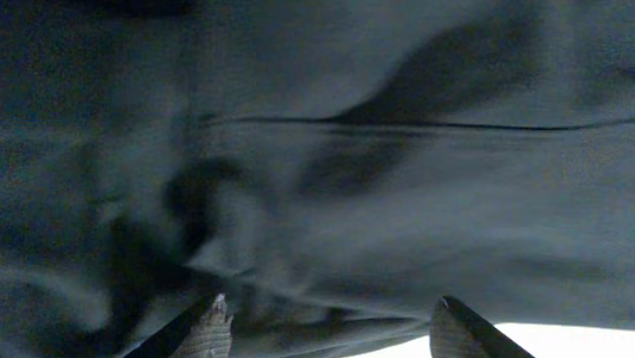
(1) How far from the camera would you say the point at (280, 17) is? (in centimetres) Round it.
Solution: 13
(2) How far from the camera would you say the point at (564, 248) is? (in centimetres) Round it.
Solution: 17
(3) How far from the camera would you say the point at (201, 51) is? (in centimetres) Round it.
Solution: 13
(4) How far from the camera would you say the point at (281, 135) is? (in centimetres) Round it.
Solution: 15
